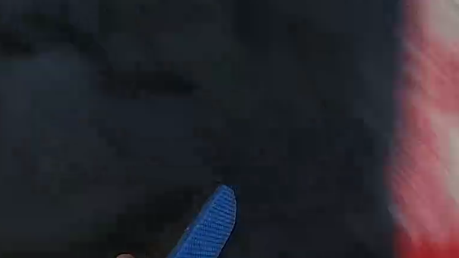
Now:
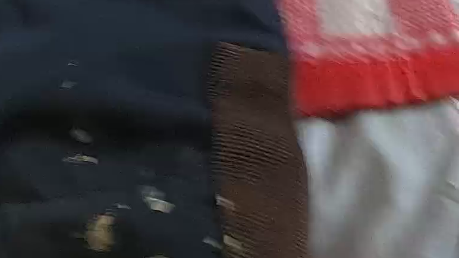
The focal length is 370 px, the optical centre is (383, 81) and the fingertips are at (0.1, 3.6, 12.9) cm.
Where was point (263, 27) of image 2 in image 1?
[382, 195]
